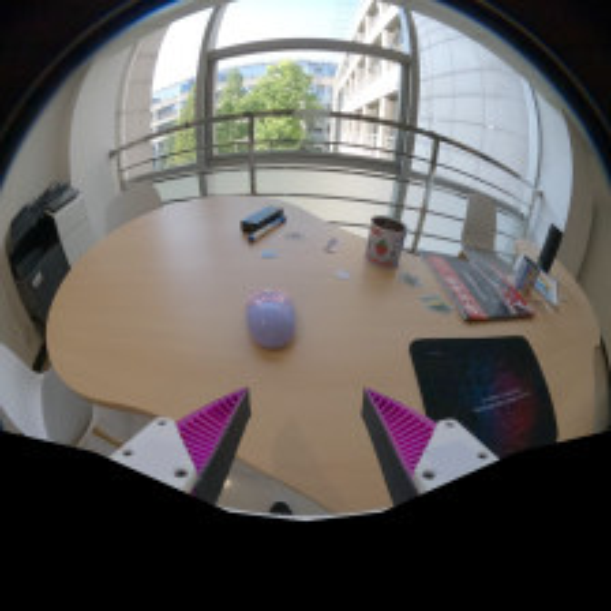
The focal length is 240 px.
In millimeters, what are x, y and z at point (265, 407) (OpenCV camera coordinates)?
(-42, 109, 235)

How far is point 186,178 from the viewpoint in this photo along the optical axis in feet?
5.209

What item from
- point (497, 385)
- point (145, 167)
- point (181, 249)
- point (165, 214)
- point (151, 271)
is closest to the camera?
point (497, 385)

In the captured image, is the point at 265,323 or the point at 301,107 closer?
the point at 265,323

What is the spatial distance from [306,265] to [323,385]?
0.246m

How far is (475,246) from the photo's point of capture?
1.257 meters

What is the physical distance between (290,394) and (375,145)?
174.8 centimetres

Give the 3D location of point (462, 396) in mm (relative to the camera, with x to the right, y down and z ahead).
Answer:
(199, 117, 238)

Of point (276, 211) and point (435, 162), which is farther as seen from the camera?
point (435, 162)

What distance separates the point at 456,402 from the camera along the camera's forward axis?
0.233 m

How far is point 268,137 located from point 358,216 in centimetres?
90.9

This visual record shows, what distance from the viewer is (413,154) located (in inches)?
52.51

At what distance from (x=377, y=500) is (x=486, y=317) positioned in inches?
14.30

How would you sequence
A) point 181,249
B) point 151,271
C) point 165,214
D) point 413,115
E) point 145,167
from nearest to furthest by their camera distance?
point 151,271 < point 181,249 < point 165,214 < point 413,115 < point 145,167

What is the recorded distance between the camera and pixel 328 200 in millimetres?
1653

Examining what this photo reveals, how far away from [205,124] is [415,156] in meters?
1.548

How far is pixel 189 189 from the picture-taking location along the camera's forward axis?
5.426 ft

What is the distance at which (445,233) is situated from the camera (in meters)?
1.695

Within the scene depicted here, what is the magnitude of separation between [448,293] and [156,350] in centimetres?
49.8

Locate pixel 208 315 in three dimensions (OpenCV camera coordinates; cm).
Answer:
(-14.4, 1.5, 33.4)

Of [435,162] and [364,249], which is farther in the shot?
[435,162]

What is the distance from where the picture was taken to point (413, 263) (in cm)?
47.3

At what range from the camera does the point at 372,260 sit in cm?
45.0
